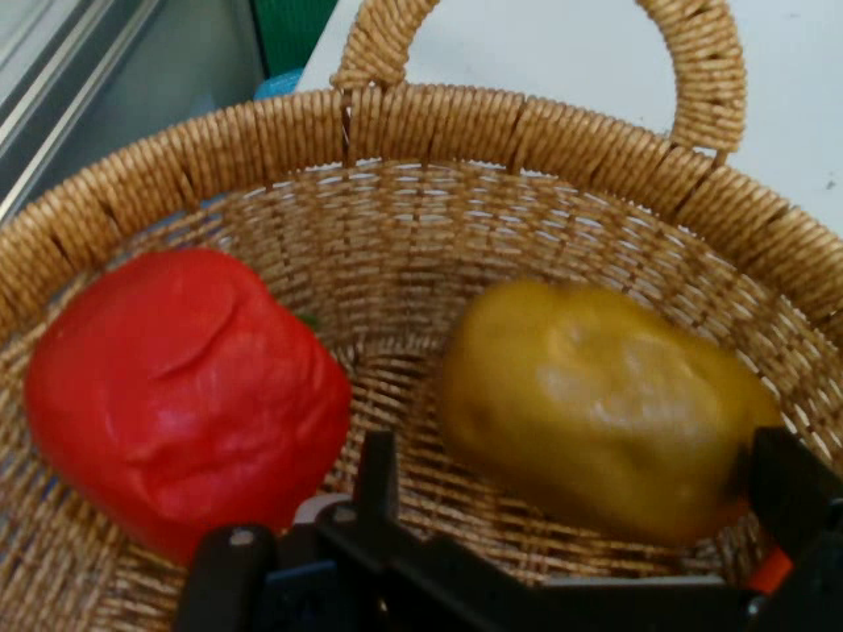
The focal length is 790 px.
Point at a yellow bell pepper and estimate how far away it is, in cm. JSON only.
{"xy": [605, 407], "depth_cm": 19.0}
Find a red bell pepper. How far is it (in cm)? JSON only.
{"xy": [185, 383], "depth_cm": 17.6}
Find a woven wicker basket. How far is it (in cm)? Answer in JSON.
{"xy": [528, 124], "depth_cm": 21.9}
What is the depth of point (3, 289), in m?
0.196
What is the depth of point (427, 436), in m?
0.246
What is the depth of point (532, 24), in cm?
37.2
